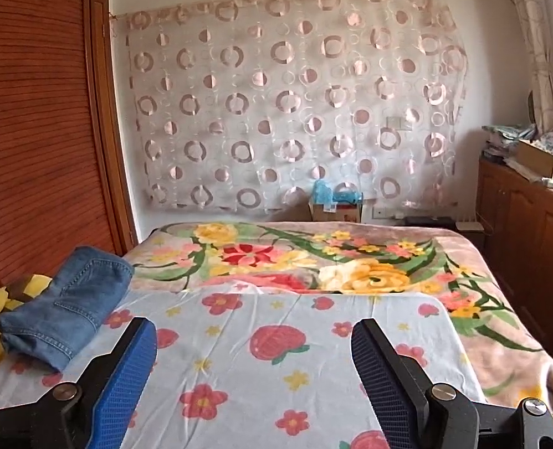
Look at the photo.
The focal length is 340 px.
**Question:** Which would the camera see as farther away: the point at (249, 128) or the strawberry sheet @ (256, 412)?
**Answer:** The point at (249, 128)

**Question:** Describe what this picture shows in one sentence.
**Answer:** A bed with a white sheet printed with red flowers and fruit, a colorful floral blanket behind it, folded denim on the left, and a curtain patterned with circles on the far wall.

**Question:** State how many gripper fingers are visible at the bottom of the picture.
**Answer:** Two fingers

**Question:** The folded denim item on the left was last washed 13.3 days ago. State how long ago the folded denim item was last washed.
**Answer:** 13.3 days ago

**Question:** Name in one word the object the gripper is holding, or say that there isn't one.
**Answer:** Nothing

